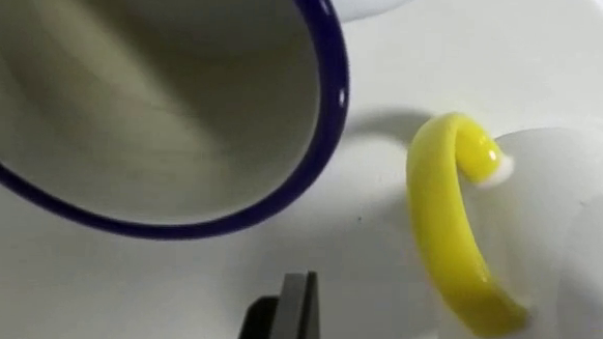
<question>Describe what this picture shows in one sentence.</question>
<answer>A close-up view shows a pale mug with a dark blue rim at the upper left and a white object with a curved yellow handle on the right, on a pale surface.</answer>
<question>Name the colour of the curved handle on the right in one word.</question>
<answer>Yellow</answer>
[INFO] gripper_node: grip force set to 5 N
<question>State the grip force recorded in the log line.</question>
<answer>5 N</answer>
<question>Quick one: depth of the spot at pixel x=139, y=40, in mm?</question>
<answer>230</answer>
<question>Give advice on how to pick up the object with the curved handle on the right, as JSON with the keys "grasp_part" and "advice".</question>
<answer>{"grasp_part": "handle", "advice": "Close the gripper gently around the curved handle and lift slowly, keeping clear of the other mug."}</answer>
